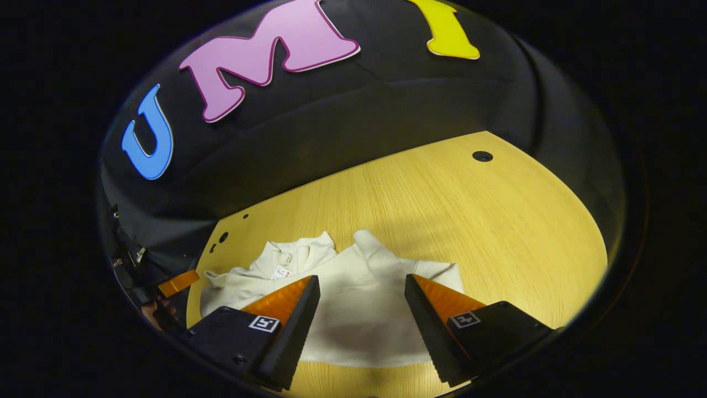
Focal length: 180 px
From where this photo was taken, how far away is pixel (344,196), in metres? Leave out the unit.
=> 0.437
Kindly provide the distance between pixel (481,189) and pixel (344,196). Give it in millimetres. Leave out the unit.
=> 319
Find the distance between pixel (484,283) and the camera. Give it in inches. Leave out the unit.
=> 6.8
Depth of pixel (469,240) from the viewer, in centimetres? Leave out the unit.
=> 23.5
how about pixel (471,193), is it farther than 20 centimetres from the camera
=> Yes
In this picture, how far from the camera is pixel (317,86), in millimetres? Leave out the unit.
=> 283
